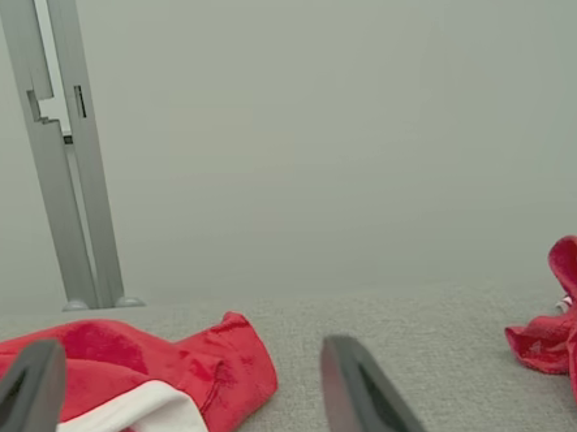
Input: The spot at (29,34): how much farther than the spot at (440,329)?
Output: 0.264 m
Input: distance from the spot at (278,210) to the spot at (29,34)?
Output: 0.337 m
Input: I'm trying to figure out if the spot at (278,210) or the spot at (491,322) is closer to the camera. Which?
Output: the spot at (491,322)
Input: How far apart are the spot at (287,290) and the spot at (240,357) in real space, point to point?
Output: 0.465 m
